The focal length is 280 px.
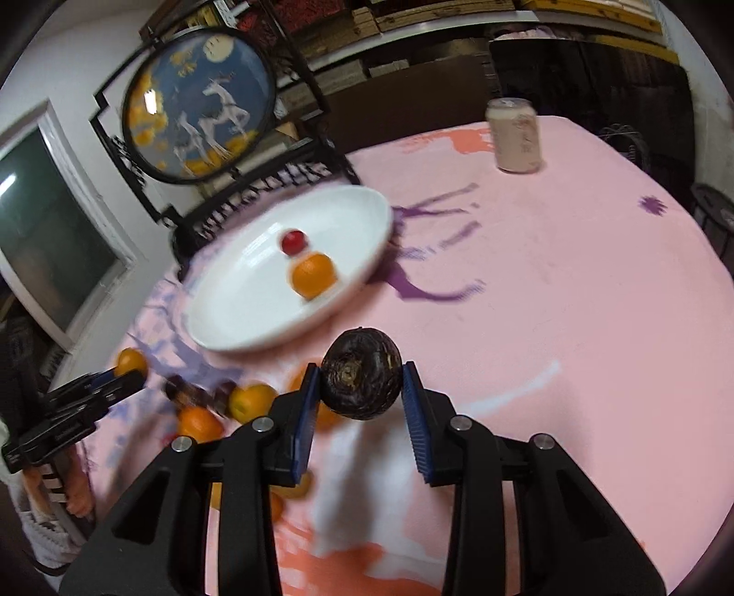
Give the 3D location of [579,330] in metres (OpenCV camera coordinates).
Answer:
(0.137, 0.020, 0.140)

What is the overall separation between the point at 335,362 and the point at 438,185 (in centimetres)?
28.8

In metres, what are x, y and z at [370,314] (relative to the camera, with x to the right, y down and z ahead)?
(0.006, 0.012, 0.225)

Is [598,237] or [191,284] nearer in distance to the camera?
[598,237]

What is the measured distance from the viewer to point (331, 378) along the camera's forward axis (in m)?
0.114

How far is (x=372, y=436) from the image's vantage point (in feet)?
0.506

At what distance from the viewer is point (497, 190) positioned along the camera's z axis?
27.5 cm

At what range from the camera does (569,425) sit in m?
0.109

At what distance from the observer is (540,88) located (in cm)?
62.2

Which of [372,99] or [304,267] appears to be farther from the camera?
[372,99]

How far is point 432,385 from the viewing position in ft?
0.538

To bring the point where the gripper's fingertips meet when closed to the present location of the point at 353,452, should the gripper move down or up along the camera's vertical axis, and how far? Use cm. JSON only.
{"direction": "down", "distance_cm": 5.5}

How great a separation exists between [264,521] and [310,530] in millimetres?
117

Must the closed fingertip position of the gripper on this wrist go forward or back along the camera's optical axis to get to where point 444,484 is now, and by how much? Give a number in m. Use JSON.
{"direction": "back", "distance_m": 0.065}

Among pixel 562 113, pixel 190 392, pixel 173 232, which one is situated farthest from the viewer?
pixel 562 113

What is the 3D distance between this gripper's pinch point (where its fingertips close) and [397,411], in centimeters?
4.8

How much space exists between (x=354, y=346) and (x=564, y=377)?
122mm

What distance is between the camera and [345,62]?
0.837 metres

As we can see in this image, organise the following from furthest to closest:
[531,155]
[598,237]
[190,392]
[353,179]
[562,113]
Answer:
[562,113], [353,179], [531,155], [190,392], [598,237]

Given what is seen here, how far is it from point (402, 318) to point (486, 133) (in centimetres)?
41.7

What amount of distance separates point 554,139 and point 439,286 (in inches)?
14.10

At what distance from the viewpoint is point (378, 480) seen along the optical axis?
13.3 cm

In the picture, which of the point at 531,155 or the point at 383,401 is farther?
the point at 531,155

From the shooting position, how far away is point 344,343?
0.123 meters

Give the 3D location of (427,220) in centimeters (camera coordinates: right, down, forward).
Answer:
(6.6, -8.2, 28.1)

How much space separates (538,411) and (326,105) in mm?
498

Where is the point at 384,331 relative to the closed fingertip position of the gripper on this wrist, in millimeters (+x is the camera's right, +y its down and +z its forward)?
(14, -13, 79)
